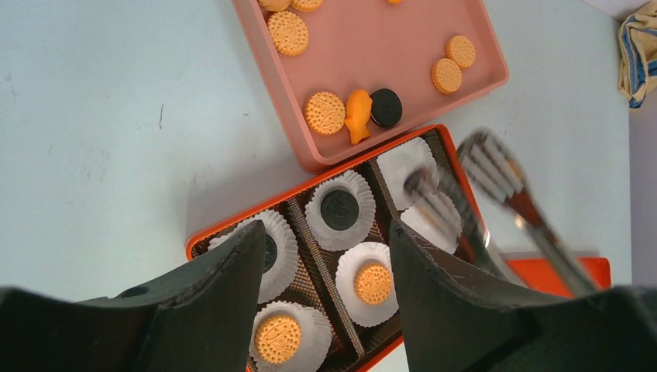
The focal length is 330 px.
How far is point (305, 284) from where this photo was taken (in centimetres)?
35.6

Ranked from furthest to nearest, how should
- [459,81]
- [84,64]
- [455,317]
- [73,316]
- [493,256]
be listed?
[493,256], [459,81], [84,64], [455,317], [73,316]

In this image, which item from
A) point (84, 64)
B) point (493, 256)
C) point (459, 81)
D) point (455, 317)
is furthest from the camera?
point (493, 256)

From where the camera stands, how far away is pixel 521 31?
22.10 inches

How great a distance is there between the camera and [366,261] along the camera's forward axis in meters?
0.40

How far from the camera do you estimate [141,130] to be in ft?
1.05

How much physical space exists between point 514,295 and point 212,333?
0.228 ft

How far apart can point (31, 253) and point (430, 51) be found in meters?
0.49

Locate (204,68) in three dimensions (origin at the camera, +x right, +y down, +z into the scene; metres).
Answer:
(-0.132, -0.125, 0.347)

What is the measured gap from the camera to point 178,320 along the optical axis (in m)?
0.06

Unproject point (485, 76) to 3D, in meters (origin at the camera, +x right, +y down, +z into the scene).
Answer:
(0.231, -0.166, 0.494)

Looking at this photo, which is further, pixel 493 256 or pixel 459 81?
pixel 493 256

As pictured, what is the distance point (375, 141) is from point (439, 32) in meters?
0.21

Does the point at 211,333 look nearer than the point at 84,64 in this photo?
Yes

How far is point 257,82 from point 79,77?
165mm

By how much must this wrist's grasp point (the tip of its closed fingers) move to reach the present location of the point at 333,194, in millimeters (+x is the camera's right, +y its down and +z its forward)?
(5, -10, 234)

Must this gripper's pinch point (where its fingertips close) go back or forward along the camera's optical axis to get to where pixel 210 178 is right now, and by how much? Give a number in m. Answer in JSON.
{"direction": "forward", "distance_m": 0.194}

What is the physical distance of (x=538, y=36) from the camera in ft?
1.90

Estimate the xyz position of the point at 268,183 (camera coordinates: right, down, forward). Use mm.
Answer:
(-68, -5, 368)

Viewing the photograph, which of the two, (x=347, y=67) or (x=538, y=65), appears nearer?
(x=347, y=67)

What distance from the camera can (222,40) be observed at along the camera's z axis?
14.04 inches

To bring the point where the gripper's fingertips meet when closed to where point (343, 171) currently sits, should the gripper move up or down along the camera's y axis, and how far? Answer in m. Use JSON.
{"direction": "up", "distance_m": 0.035}

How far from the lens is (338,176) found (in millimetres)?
377

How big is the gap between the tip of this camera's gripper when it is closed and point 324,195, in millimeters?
232

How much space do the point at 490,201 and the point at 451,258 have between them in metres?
0.46

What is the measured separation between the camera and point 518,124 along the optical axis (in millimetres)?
544

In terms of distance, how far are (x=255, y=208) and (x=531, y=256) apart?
0.46m
